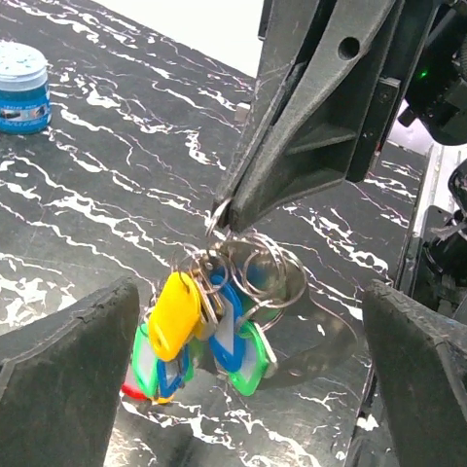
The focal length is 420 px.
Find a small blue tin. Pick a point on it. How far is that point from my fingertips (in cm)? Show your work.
Where the fingertips would meet: pixel (249, 287), depth ≈ 14.9 cm
Small blue tin: pixel (10, 63), depth ≈ 40.8 cm
Ahead = object depth - fingertip depth = 40.8 - 14.9 = 25.9 cm
Right of the fingertips ≈ -23.9 cm
Down from the fingertips ≈ -18.8 cm
Total distance = sqrt(ahead^2 + right^2 + down^2) = sqrt(25.9^2 + (-23.9)^2 + (-18.8)^2) = 39.9 cm
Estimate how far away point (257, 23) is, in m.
0.663
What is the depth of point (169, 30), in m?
0.707
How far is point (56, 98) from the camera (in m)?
0.507
